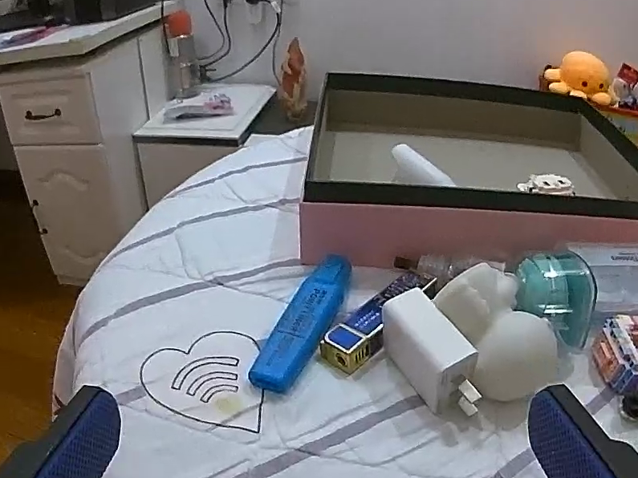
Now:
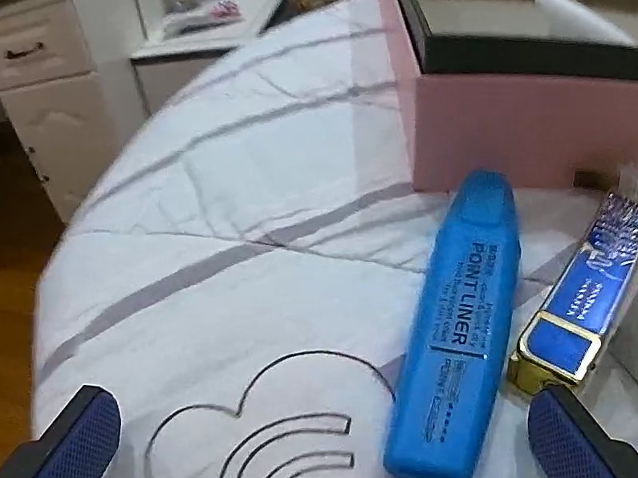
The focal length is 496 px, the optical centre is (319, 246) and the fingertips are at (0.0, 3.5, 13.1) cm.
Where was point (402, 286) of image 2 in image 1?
[278, 308]
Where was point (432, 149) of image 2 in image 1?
[310, 242]
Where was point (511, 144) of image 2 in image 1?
[357, 242]
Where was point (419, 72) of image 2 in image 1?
[300, 201]
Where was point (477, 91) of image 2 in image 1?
[332, 212]
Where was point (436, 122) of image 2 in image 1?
[312, 228]
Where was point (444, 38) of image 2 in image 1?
[317, 182]
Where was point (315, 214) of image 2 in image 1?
[242, 270]
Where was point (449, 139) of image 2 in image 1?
[319, 237]
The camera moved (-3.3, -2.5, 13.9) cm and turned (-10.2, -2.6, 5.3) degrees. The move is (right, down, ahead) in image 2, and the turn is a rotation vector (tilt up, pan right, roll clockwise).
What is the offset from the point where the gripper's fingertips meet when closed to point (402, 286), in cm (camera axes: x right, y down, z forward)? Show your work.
Same point in image 1: (278, 308)
Lens distortion: small
Without the rotation = (278, 308) rotated by (10.2, 2.6, -5.3) degrees = (303, 222)
Parallax in x = 303 - 402 = -99 px
Pixels from centre = 303 - 319 = -16 px
Depth = (focal length * move right - pixels from centre * move ahead) / parallax = (496 * (-3.3) - (-16) * 13.9) / (-99) = (-1636.8 - (-222.4)) / (-99) = -1414.4 / (-99) = 14.3 cm
Right of the camera = (x - centre x) * depth / focal length = (402 - 319) * 14.3 / 496 = 2.4 cm
Down from the camera = (y - centre y) * depth / focal length = (286 - 246) * 14.3 / 496 = 1.2 cm
Offset = (right, down, depth) - fingertips = (2.4, 1.2, 14.3) - (0.0, 3.5, 13.1) = (2.4, -2.3, 1.2) cm
Between the fingers? no
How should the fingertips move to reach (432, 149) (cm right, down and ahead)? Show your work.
Same point in image 1: (310, 242)
Lens distortion: small
Without the rotation = (310, 242) rotated by (10.2, 2.6, -5.3) degrees = (328, 153)
Parallax in x = 328 - 432 = -104 px
Pixels from centre = 328 - 319 = 9 px
Depth = (focal length * move right - pixels from centre * move ahead) / parallax = (496 * (-3.3) - 9 * 13.9) / (-104) = (-1636.8 - 125.1) / (-104) = -1761.9 / (-104) = 16.9 cm
Right of the camera ~ 4.0 cm
Down from the camera ~ -3.4 cm
Offset = (right, down, depth) - fingertips = (4.0, -3.4, 16.9) - (0.0, 3.5, 13.1) = (4.0, -6.9, 3.8) cm
Between the fingers? no
